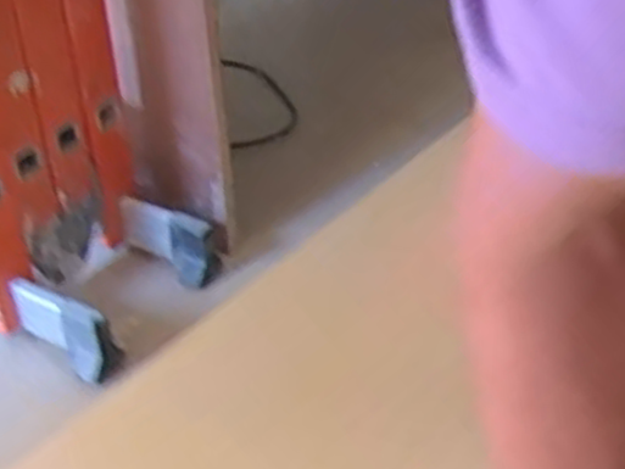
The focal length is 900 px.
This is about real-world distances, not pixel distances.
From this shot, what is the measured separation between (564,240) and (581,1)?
89mm

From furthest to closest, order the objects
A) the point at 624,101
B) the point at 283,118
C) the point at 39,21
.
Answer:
the point at 283,118 → the point at 39,21 → the point at 624,101

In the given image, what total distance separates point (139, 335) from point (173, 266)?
0.349 feet

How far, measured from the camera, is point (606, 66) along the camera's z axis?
243 mm

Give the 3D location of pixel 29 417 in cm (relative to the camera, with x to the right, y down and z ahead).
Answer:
(-28.2, 18.2, 87.7)

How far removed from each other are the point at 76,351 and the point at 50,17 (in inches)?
13.88

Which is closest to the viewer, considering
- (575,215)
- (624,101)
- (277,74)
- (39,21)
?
(624,101)

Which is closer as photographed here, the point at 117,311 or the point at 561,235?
the point at 561,235

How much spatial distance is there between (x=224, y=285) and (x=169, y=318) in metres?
0.078

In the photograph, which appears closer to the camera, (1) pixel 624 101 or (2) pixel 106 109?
(1) pixel 624 101

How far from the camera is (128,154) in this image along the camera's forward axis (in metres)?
1.119

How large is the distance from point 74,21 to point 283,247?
1.189 feet

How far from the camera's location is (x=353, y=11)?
5.781ft

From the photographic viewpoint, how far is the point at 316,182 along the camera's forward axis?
1.327 meters

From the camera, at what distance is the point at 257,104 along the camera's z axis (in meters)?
1.339

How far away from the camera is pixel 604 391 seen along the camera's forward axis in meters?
0.318

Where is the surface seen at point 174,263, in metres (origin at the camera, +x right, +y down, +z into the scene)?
(-0.166, 0.035, 1.068)

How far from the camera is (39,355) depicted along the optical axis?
96.7 centimetres

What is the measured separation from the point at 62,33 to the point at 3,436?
428 millimetres

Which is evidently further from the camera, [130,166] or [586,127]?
[130,166]

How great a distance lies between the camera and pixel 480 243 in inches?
12.17

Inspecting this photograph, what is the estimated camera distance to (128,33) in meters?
1.061

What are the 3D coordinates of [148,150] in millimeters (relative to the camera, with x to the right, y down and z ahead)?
(-212, -108, 1144)
